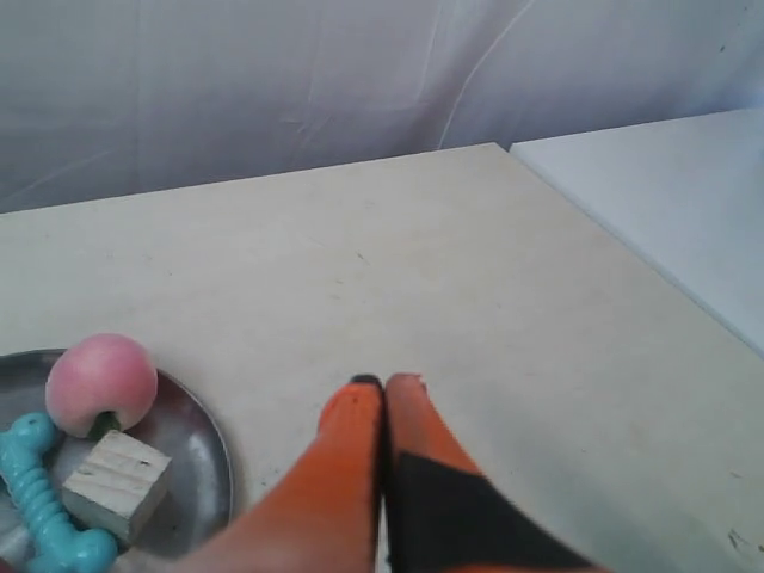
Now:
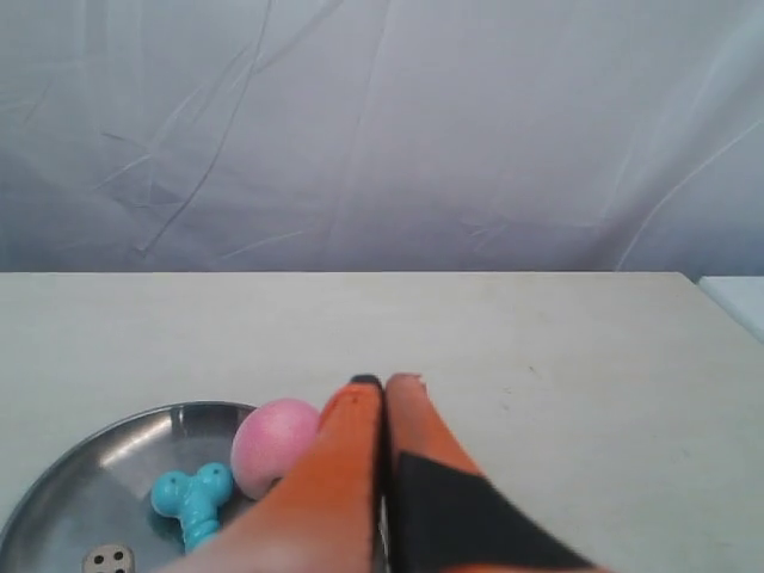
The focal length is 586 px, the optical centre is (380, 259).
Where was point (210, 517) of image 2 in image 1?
[33, 466]
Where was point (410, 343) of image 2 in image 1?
[237, 253]
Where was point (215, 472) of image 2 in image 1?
[31, 422]
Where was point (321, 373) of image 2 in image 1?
[143, 300]
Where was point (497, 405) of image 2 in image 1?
[329, 296]
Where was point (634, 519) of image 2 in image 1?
[455, 370]
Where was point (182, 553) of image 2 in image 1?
[10, 505]
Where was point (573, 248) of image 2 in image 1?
[397, 132]
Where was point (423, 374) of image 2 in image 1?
[253, 281]
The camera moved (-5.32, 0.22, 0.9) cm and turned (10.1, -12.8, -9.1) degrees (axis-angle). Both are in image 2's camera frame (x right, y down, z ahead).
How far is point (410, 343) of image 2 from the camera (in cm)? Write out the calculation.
Same point in image 1: (237, 253)
Lens distortion: small
With the camera's turn undone = (237, 253) rotated by (-10.1, 12.8, 9.1) degrees = (364, 344)
Parallax in x = 364 - 410 = -46 px
Pixels from centre = 364 - 380 = -16 px
Depth = (focal length * move right - pixels from centre * move ahead) / parallax = (586 * (-5.32) - (-16) * 0.9) / (-46) = (-3117.52 - (-14.4)) / (-46) = -3103.12 / (-46) = 67.5 cm
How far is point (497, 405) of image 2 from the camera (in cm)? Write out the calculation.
Same point in image 1: (329, 296)
Lens distortion: small
With the camera's turn undone = (329, 296) rotated by (-10.1, 12.8, 9.1) degrees = (447, 404)
Parallax in x = 447 - 497 = -50 px
Pixels from centre = 447 - 380 = 67 px
Depth = (focal length * move right - pixels from centre * move ahead) / parallax = (586 * (-5.32) - 67 * 0.9) / (-50) = (-3117.52 - 60.3) / (-50) = -3177.82 / (-50) = 63.6 cm
